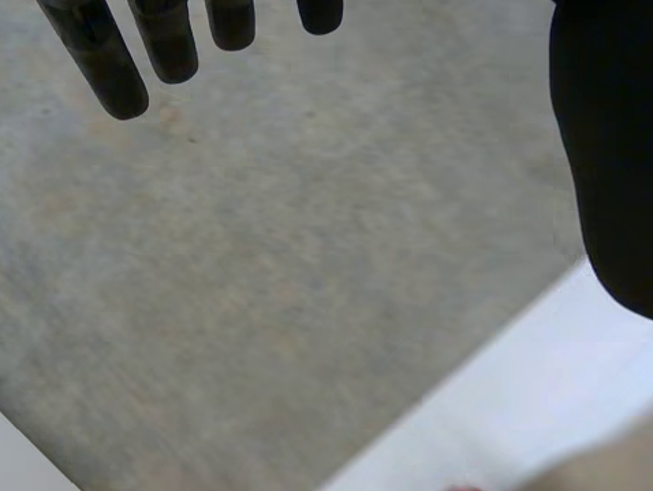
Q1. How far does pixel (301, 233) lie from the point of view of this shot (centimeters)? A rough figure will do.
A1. Roughly 56cm from the viewpoint.

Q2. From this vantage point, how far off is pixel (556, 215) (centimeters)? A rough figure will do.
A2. About 59cm from the camera.

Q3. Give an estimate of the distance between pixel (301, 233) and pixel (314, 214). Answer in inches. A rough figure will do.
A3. I get 1in.

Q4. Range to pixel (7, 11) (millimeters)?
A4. Pixel (7, 11) sits about 520mm away.

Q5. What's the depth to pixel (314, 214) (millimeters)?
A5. The depth is 557mm.

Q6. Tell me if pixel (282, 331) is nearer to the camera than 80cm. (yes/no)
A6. Yes.

